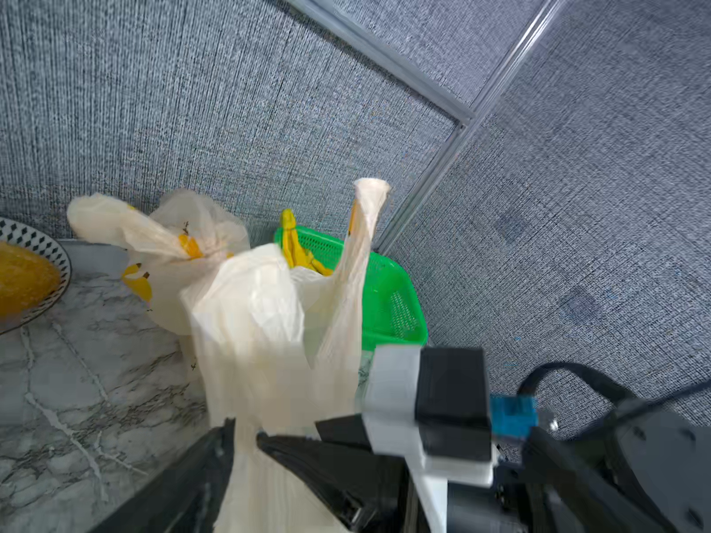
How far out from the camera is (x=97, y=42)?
0.412 m

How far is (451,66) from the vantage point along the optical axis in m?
0.667

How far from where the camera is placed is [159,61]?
0.455m

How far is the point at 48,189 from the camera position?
1.648 feet

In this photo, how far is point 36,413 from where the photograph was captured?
36.1 centimetres

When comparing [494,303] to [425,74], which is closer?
[425,74]

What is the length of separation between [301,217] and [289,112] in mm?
255

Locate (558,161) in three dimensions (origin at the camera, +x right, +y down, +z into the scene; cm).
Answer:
(45.7, -22.1, 64.9)

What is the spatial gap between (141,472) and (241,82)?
55.4cm

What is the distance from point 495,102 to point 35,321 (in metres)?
0.960

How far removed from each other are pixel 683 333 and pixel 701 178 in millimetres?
262

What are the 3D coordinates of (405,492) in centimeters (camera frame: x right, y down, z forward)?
(2.5, 10.2, 14.0)

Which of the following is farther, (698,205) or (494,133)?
(494,133)

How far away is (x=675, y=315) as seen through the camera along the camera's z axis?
52.2 centimetres

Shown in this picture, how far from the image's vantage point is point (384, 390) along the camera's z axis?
9.2 cm

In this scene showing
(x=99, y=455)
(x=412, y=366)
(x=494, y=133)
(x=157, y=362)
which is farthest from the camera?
(x=494, y=133)

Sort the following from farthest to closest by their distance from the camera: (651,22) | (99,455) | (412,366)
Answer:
(651,22) → (99,455) → (412,366)

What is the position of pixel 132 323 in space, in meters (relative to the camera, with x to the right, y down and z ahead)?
(-0.338, 0.082, 0.472)

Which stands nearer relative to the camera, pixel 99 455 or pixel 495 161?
pixel 99 455

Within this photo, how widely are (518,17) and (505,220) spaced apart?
421 millimetres

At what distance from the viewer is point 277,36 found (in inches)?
19.65

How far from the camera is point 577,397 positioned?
2.066 feet

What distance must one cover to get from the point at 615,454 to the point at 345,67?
648 millimetres
